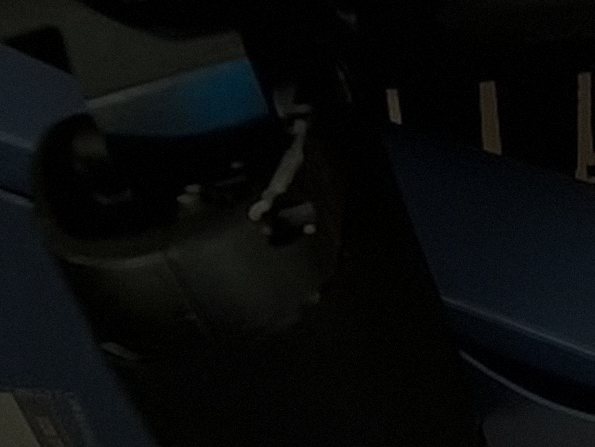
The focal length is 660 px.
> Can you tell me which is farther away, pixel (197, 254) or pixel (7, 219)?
pixel (7, 219)
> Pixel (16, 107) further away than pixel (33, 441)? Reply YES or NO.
NO
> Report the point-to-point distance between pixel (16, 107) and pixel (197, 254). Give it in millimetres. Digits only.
50
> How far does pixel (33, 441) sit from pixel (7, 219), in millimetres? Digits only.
50
